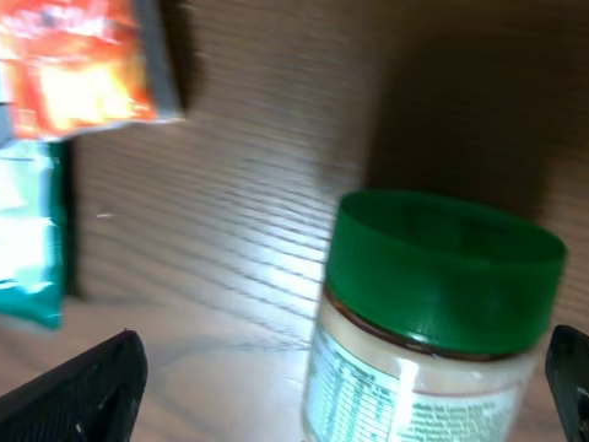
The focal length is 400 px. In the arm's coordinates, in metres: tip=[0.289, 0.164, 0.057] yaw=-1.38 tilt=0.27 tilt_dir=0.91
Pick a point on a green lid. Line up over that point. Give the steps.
Green lid: pixel (444, 268)
Spot straight below the gripper: (342, 352)
Error right in the image ≈ 0.025 m
Error up in the image ≈ 0.023 m
Image right, in the arm's axes = (cos(yaw), sin(yaw)) = (cos(-1.38), sin(-1.38)) = (0.190, -0.982)
Image up, in the arm's axes = (-sin(yaw), cos(yaw)) = (0.982, 0.190)
Move = error right * image right + error up * image up = 0.025 * (0.190, -0.982) + 0.023 * (0.982, 0.190) = (0.027, -0.020) m
Goal = tip + move = (0.289, 0.164) + (0.027, -0.020) = (0.316, 0.144) m
Length of the move = sqrt(0.027^2 + (-0.020)^2) = 0.034 m
Lined up before moving (within 0.02 m)? 0.034 >= 0.02, so no
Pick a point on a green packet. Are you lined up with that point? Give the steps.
Green packet: pixel (7, 215)
Spot straight below the gripper: (342, 352)
Error right in the image ≈ -0.155 m
Error up in the image ≈ 0.018 m
Image right, in the arm's axes = (cos(yaw), sin(yaw)) = (cos(-1.38), sin(-1.38)) = (0.190, -0.982)
Image up, in the arm's axes = (-sin(yaw), cos(yaw)) = (0.982, 0.190)
Move = error right * image right + error up * image up = -0.155 * (0.190, -0.982) + 0.018 * (0.982, 0.190) = (-0.012, 0.156) m
Goal = tip + move = (0.289, 0.164) + (-0.012, 0.156) = (0.277, 0.320) m
Length of the move = sqrt((-0.012)^2 + 0.156^2) = 0.156 m
Lined up (within 0.02 m)? 0.156 >= 0.02, so no
